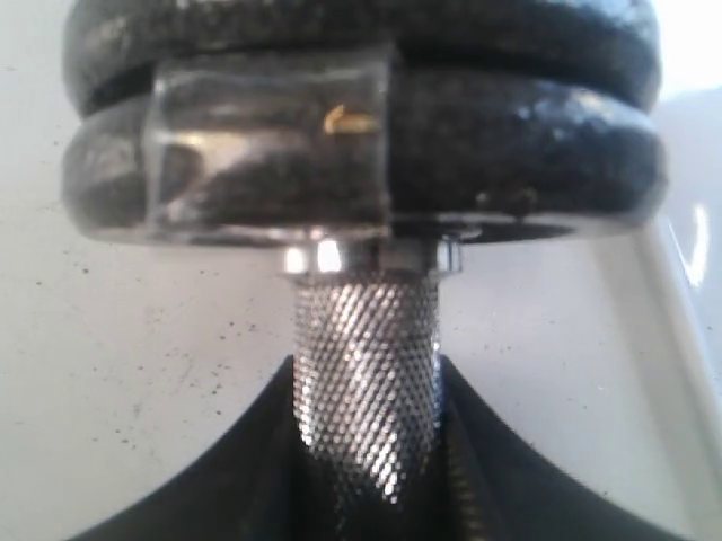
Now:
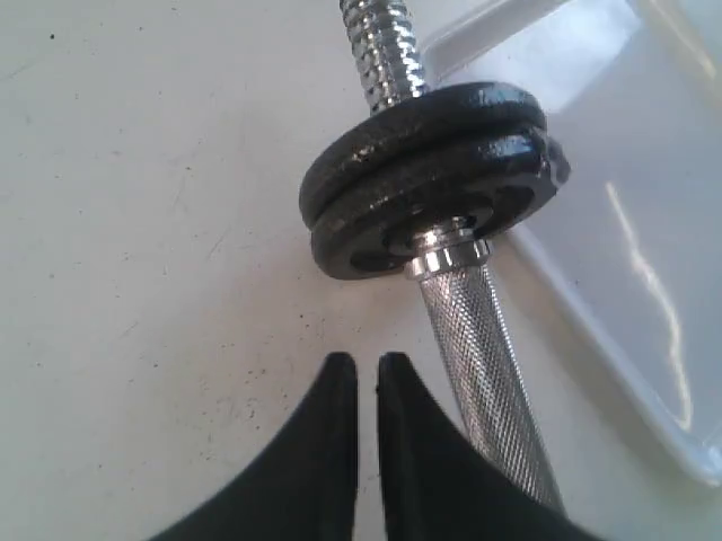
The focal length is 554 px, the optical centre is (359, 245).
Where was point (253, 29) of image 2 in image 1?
out of view
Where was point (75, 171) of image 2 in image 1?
out of view
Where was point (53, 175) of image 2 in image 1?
out of view
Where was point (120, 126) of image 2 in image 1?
out of view
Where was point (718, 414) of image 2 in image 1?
out of view
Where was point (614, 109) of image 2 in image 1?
out of view
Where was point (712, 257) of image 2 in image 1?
out of view
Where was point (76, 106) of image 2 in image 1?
out of view
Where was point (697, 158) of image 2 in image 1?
out of view
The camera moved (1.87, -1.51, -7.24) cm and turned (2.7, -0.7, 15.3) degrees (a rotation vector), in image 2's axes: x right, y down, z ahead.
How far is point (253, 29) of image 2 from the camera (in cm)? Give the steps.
Same point in image 1: out of view, so can't triangulate
Depth by eye ≈ 24.8 cm
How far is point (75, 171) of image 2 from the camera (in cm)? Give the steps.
Same point in image 1: out of view, so can't triangulate
Depth by eye ≈ 21.3 cm
